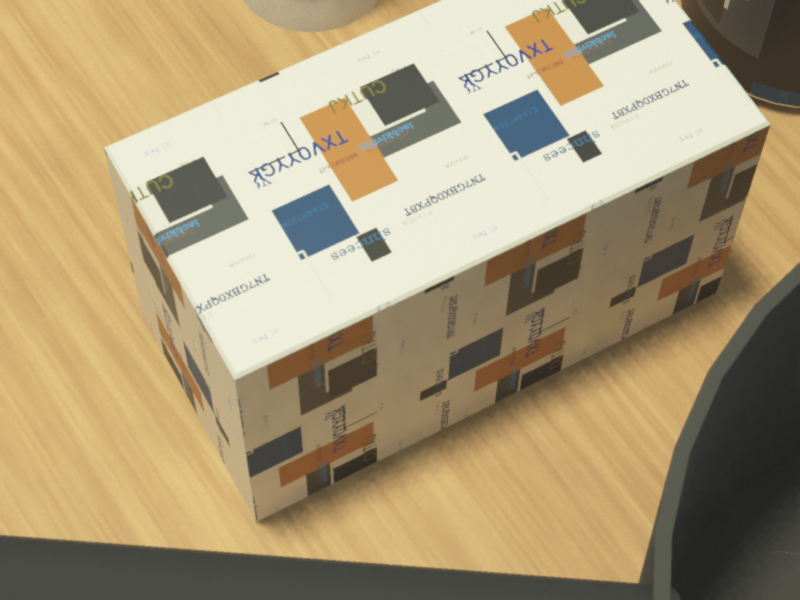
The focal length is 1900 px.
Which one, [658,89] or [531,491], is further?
[531,491]

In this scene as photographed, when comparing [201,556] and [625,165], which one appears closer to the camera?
[201,556]

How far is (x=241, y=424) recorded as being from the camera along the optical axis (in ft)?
1.365

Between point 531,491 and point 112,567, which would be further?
point 531,491

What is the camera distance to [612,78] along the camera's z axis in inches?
17.06

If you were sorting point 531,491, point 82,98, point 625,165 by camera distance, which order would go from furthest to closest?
point 82,98, point 531,491, point 625,165

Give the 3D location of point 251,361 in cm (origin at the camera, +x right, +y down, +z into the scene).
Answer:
(-3.1, 1.3, 39.8)

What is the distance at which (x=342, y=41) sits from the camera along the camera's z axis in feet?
1.760

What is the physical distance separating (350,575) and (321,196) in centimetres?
11.3

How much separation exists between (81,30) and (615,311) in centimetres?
17.6

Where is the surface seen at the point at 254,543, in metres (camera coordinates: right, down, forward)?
(-0.036, 0.059, 0.464)

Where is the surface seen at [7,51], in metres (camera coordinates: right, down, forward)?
(-0.110, -0.070, 0.534)

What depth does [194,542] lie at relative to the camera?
464 mm

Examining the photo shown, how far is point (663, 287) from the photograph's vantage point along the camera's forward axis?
0.476 meters

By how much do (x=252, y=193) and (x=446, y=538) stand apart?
4.10 inches

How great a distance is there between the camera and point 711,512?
45.6 cm

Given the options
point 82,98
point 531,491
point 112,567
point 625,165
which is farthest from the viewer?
point 82,98

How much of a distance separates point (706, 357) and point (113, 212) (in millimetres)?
161

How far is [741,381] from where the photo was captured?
0.384 meters

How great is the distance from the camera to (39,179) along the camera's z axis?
1.685 feet

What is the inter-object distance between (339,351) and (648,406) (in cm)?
10.6

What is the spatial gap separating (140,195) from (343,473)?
0.094 metres

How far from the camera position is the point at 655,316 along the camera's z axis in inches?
19.27
